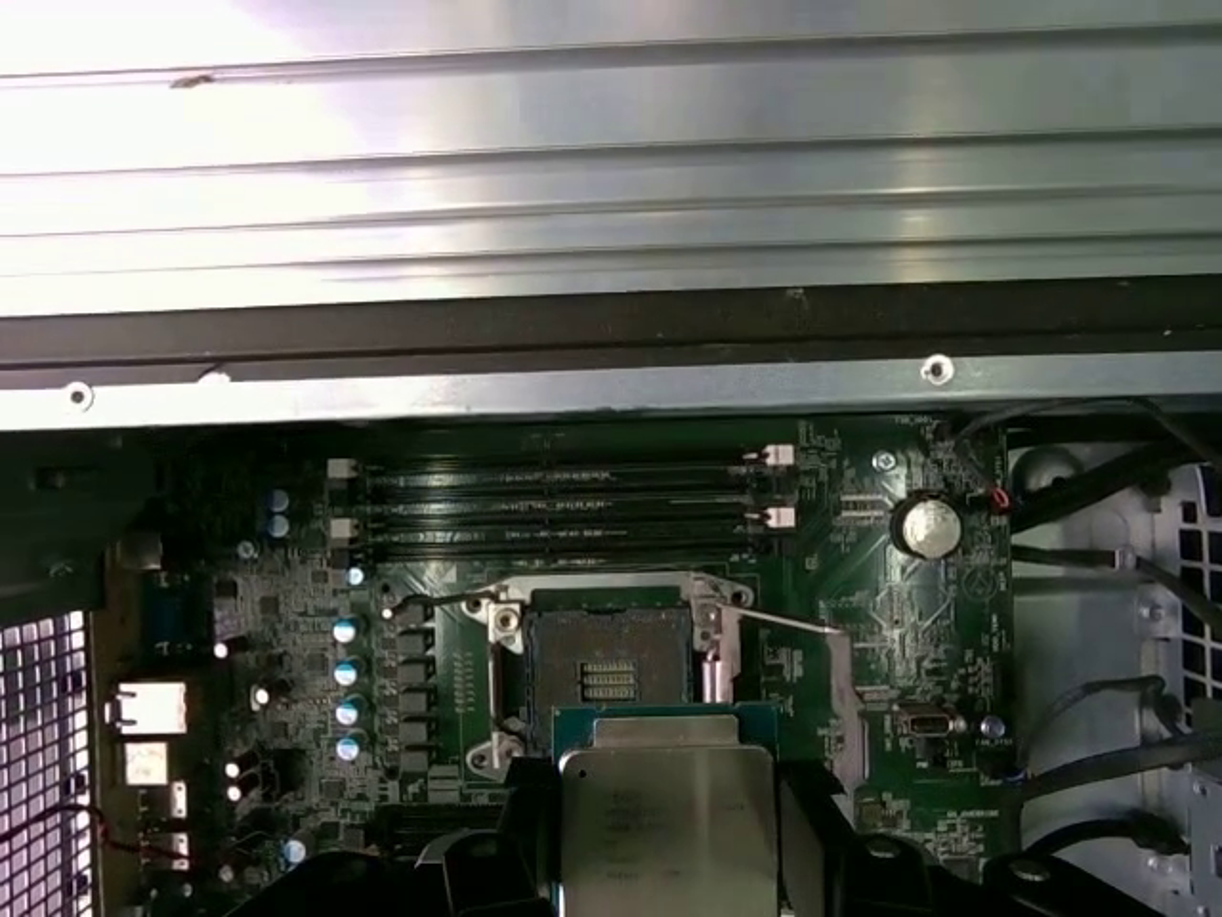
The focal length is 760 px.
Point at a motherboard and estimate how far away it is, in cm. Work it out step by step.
Pixel: (388, 602)
Endpoints: (157, 670), (1010, 637)
Size in pixels = sqrt((1010 - 157)^2 + (670 - 637)^2) = 854 px
Physical size: about 29.5 cm
Depth = focal length * physical size / size in pixels = 760 * 29.5 / 854 = 26.3 cm
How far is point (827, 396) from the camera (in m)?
0.119
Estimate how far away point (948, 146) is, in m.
0.289
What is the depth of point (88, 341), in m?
0.121
